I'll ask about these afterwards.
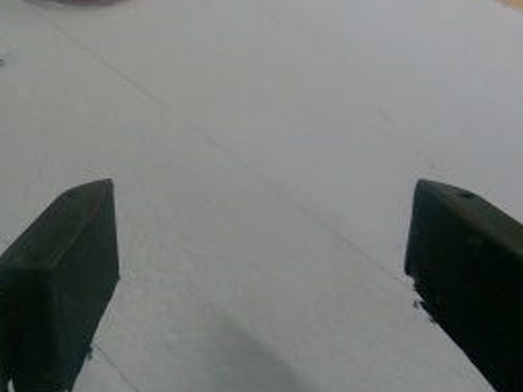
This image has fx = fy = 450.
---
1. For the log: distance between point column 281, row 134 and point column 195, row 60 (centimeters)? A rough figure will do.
7
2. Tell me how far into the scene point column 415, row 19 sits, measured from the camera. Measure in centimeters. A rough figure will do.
31
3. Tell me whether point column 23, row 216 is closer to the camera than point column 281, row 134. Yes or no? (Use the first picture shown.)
Yes
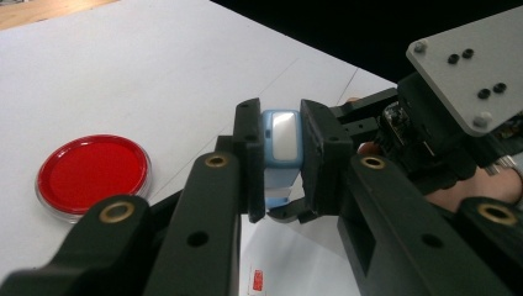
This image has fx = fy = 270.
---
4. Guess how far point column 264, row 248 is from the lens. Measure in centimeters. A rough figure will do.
21
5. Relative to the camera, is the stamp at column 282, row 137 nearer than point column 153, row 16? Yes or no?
Yes
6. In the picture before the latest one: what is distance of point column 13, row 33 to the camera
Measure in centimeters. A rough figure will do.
22
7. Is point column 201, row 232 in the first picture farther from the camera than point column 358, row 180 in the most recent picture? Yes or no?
Yes
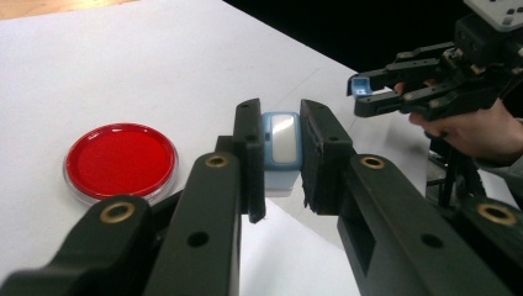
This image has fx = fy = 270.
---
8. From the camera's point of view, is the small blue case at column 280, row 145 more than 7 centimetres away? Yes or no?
Yes
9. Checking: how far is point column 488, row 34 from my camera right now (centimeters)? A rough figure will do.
22
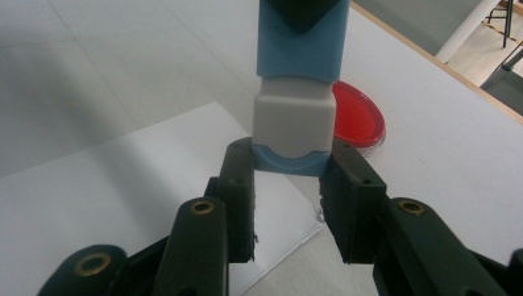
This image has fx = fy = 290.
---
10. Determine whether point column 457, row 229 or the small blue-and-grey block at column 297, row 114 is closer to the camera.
small blue-and-grey block at column 297, row 114
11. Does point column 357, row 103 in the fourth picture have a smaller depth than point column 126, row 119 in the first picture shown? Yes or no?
No
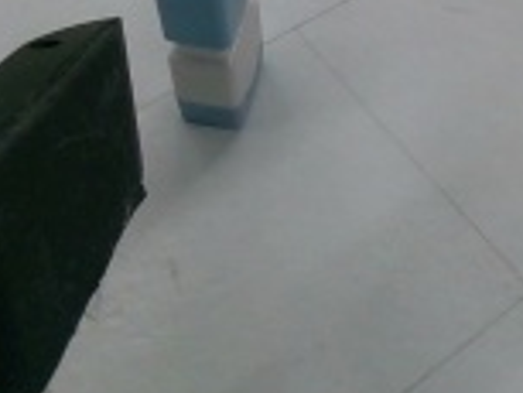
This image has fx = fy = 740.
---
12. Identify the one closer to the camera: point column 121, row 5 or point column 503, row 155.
point column 503, row 155
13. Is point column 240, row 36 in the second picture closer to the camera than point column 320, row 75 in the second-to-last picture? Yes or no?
No
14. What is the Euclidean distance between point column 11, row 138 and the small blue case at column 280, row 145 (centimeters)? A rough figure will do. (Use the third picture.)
22
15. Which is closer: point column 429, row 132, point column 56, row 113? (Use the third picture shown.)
point column 56, row 113
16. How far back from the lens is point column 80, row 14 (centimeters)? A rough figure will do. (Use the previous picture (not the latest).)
22
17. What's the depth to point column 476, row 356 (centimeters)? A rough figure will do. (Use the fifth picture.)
15
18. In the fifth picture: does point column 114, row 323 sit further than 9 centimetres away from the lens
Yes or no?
Yes
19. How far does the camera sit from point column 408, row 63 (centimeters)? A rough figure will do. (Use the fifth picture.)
19
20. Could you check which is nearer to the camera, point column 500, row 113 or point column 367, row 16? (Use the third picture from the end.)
point column 500, row 113
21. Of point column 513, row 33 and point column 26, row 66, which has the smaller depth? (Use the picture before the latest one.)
point column 26, row 66
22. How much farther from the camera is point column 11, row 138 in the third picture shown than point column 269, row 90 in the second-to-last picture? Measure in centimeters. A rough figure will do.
13
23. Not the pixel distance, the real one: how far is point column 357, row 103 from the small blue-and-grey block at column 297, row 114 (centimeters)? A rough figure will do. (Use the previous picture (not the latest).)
17
